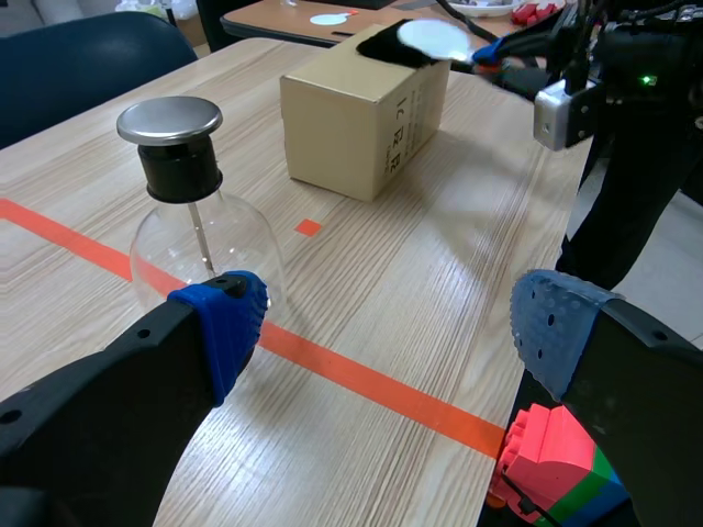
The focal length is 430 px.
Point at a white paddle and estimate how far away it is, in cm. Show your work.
Position in the image: (431, 37)
Opposite edges: (401, 27), (472, 51)
Size in the image = sqrt((472 - 401)^2 + (51 - 27)^2) = 75 px
True size: about 7.4 cm
Distance from the camera = focal length * true size / size in the image = 430 * 7.4 / 75 = 42.4 cm
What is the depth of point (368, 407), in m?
0.27
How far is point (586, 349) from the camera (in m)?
0.10
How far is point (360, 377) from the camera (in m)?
0.28
